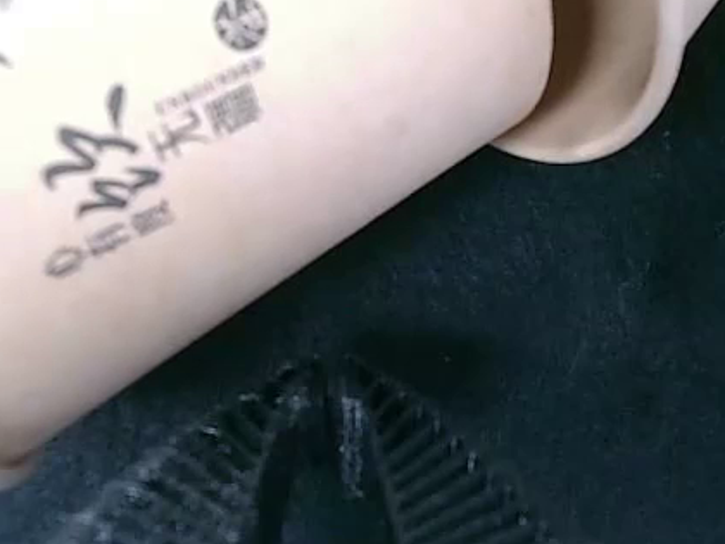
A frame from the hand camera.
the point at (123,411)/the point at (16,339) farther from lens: the point at (123,411)
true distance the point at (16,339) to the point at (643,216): 11.8 cm
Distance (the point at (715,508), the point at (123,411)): 11.5 cm
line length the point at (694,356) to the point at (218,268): 10.2 cm
